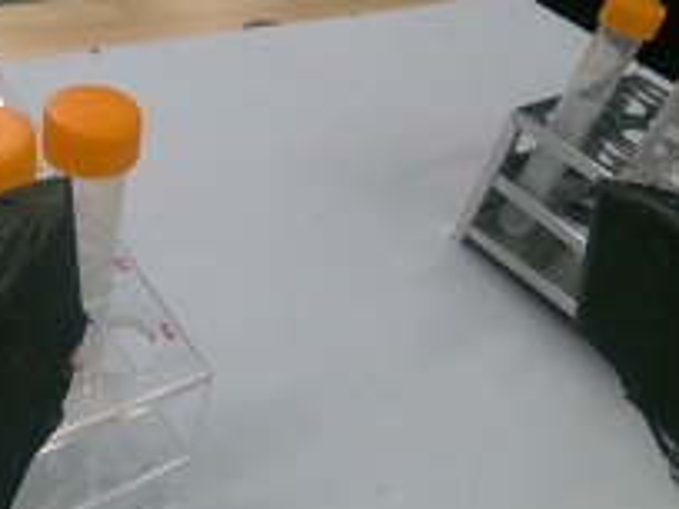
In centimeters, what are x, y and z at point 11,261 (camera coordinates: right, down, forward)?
(-3.5, 0.1, 7.4)

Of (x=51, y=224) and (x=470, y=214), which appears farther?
(x=470, y=214)

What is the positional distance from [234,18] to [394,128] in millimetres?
175

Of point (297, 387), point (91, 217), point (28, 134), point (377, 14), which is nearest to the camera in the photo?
point (28, 134)

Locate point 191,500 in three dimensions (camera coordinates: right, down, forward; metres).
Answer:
(-0.046, 0.075, 0.221)

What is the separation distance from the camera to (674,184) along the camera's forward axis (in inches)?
11.39

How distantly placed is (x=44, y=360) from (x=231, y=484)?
16.0 centimetres

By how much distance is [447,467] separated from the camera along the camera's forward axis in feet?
0.847

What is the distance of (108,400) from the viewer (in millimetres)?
158

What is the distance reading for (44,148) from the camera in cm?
14.8

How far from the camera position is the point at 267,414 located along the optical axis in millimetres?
251

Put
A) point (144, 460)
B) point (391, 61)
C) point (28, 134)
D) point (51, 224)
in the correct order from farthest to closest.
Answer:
point (391, 61)
point (144, 460)
point (28, 134)
point (51, 224)

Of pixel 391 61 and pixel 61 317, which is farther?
pixel 391 61

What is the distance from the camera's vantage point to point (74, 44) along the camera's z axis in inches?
16.97

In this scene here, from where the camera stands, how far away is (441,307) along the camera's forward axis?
31.6cm

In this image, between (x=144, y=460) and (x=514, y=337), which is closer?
(x=144, y=460)

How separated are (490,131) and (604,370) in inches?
6.91

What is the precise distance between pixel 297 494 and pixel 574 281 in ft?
0.499

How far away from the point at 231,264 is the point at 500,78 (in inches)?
11.04

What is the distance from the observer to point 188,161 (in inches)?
13.45

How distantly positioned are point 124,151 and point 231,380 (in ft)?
0.419

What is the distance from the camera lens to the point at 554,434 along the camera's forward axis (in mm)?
283

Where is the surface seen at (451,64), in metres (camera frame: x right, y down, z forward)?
(0.074, -0.128, 0.494)
